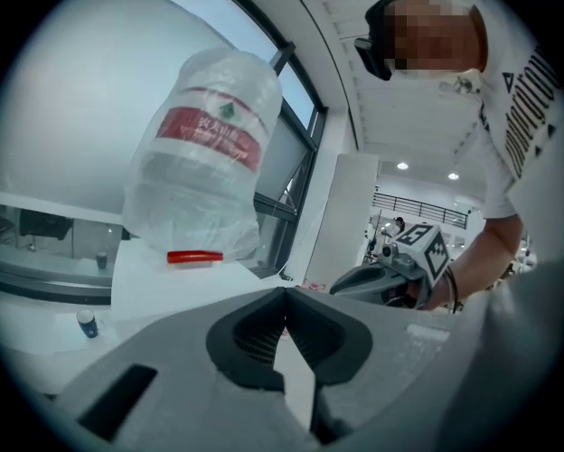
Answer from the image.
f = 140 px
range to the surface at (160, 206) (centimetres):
16.9
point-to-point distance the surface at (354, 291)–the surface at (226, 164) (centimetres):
26.7
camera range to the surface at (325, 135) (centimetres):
143.2
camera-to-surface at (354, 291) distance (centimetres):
16.0
